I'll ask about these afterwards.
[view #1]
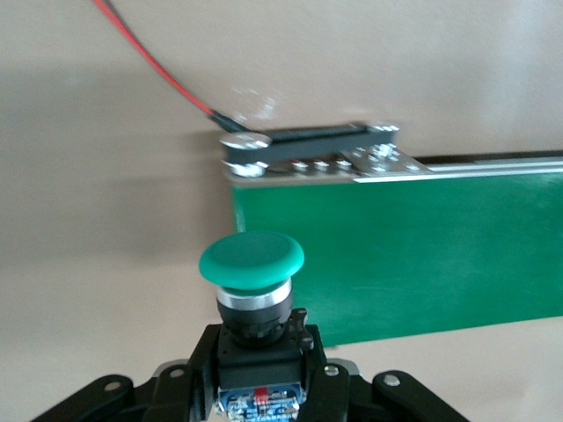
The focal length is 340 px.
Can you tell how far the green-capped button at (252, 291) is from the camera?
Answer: 11.7 cm
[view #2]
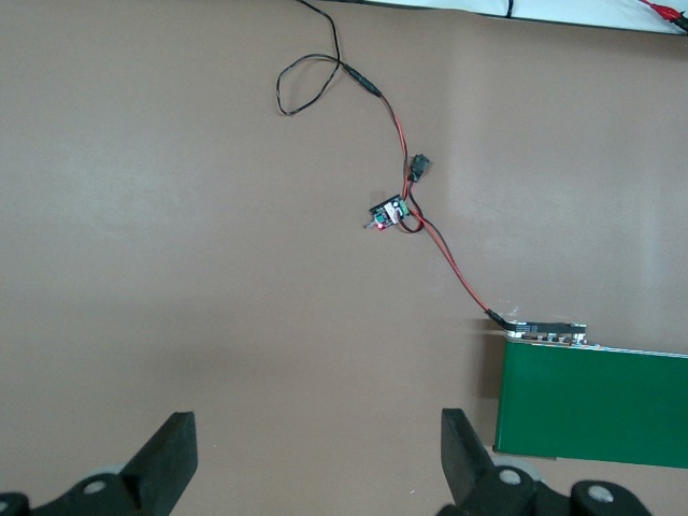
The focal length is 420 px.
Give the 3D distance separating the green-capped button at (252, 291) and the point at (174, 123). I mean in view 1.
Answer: 17.8 cm
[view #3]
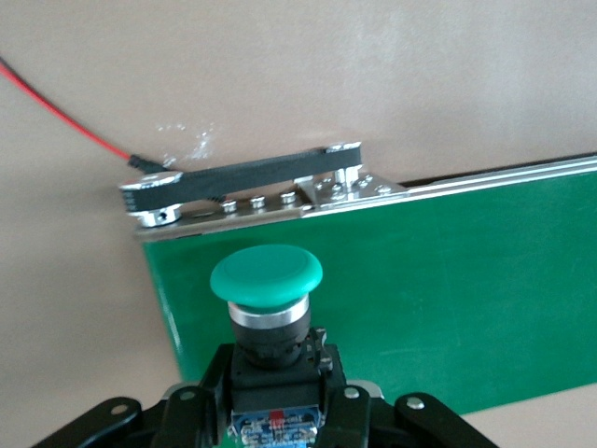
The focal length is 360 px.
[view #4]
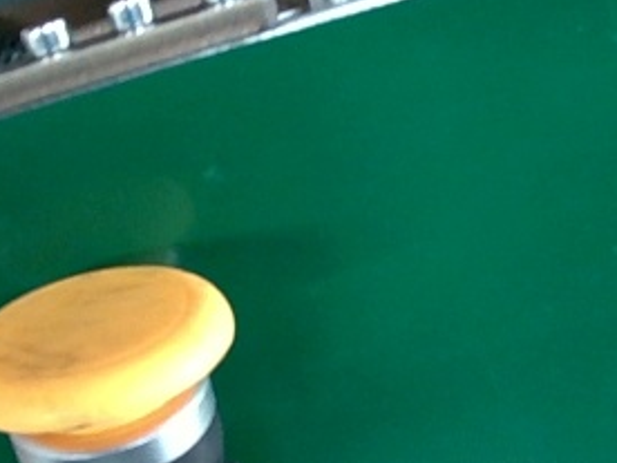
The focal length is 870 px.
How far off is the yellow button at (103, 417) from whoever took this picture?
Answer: 10.5 cm
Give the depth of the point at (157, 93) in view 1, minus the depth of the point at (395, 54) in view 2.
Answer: -36.4 cm
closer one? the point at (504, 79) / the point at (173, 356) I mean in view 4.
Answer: the point at (173, 356)
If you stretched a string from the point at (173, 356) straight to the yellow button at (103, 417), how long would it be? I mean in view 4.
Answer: 1.2 cm
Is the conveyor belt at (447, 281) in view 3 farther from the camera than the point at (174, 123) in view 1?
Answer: no
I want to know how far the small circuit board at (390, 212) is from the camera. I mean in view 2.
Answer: 60.1 cm
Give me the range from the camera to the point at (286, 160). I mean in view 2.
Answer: 60.9 cm
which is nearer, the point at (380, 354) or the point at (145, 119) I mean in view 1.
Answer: the point at (145, 119)
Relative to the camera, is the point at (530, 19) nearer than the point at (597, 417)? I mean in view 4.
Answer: yes
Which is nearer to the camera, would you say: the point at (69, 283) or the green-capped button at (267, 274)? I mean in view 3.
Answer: the green-capped button at (267, 274)
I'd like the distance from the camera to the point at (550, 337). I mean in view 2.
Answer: 56.2 cm
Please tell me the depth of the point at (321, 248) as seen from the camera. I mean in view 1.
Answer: 24.1 cm
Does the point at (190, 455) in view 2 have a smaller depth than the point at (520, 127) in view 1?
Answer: yes
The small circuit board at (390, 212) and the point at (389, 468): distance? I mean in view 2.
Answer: 38.2 cm
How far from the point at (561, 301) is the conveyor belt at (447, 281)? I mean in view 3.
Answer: 8.0 cm
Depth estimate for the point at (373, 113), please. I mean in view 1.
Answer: 27.3 cm
